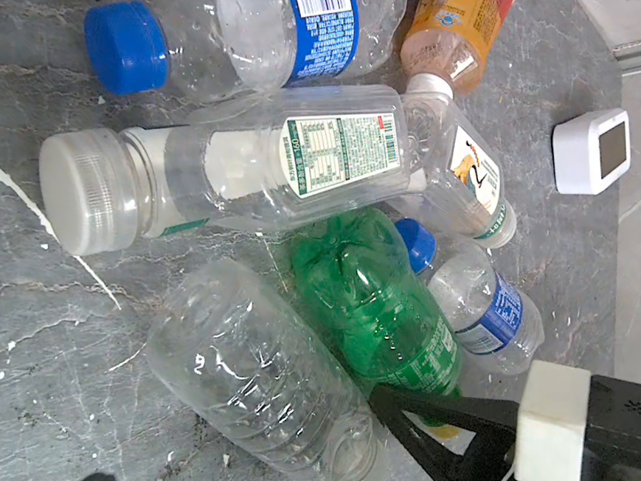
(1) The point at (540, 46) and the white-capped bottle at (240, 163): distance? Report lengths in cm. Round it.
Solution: approximately 45 cm
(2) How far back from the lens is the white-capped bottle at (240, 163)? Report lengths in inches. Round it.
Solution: approximately 8 in
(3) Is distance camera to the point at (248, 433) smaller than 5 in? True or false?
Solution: false
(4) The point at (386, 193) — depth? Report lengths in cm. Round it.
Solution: approximately 25 cm
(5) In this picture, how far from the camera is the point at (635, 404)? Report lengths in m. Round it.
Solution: approximately 0.16 m
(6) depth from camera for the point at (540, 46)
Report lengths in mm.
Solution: approximately 517 mm
